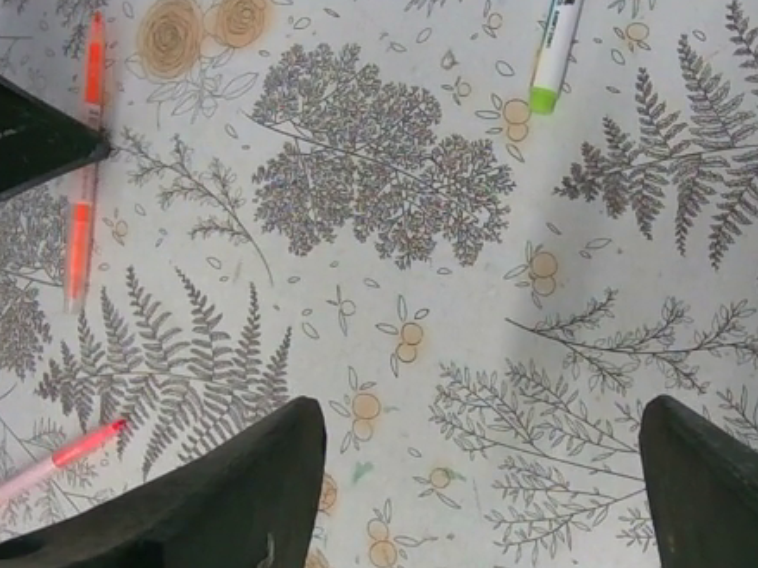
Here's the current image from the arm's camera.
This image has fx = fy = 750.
Along the image's vertical axis, the bright green cap at (541, 97) is displaced from the pink pen at (99, 437) in this direction: up.
the way the pink pen at (99, 437) has to move sideways to be horizontally centred in the shot: right.
On the horizontal axis of the image, the bright green cap at (541, 97) is positioned relative to the gripper on the right.
